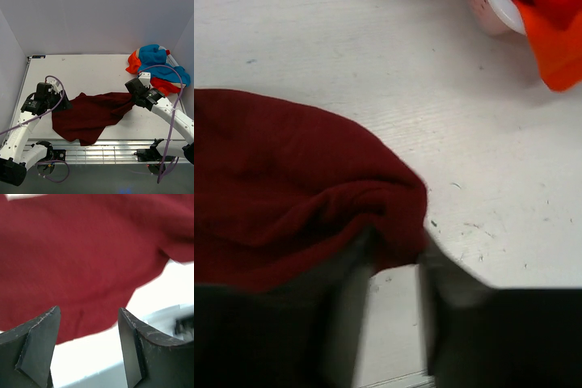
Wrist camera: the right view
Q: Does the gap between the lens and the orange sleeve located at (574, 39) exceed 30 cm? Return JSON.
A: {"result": false}
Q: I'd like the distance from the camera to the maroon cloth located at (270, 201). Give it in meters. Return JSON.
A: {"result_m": 0.261}
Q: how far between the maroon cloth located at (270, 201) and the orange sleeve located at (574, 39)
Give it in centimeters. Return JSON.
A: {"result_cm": 26.0}
